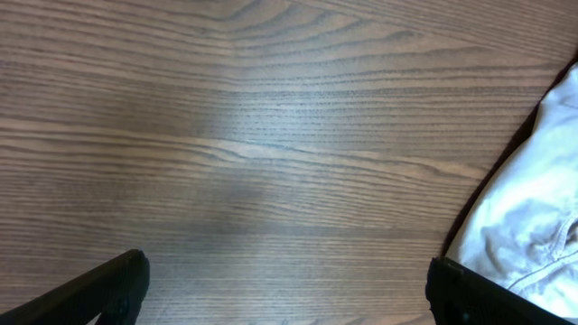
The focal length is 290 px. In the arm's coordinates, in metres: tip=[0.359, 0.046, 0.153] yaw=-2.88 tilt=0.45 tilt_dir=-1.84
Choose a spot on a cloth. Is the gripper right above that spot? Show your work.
Cloth: pixel (515, 244)
Spot straight below the gripper: (244, 188)
Error right in the picture: about 0.280 m
Error up in the picture: about -0.066 m
Picture right, in the arm's axes = (cos(yaw), sin(yaw)) = (cos(-2.88), sin(-2.88)) = (-0.966, -0.259)
Picture up, in the arm's axes = (-sin(yaw), cos(yaw)) = (0.259, -0.966)
Move = error right * picture right + error up * picture up = 0.280 * (-0.966, -0.259) + (-0.066) * (0.259, -0.966) = (-0.288, -0.009) m
Target = tip + move = (0.359, 0.046) + (-0.288, -0.009) = (0.071, 0.037) m
Length of the move = sqrt((-0.288)^2 + (-0.009)^2) = 0.288 m
Lined up (within 0.02 m)? 0.288 >= 0.02, so no
